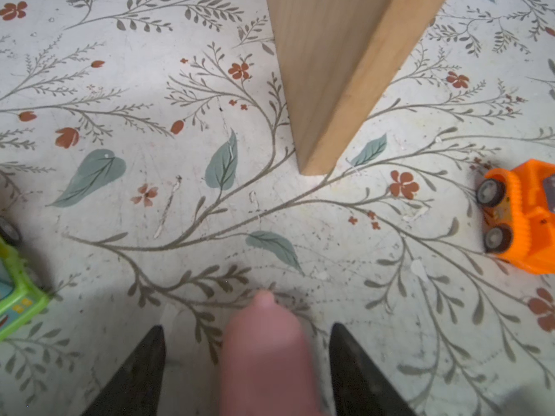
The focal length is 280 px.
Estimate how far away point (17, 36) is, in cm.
16.2
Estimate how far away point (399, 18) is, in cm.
6.9
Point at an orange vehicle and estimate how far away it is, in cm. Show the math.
Pixel: (540, 199)
Opposite edges: (521, 268), (549, 164)
Size in the image = √((549 − 521)² + (268 − 164)²) = 108 px
True size ≈ 4.4 cm
Depth = focal length × true size / size in the image = 280 × 4.4 / 108 = 11.4 cm
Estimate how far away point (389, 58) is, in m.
0.079
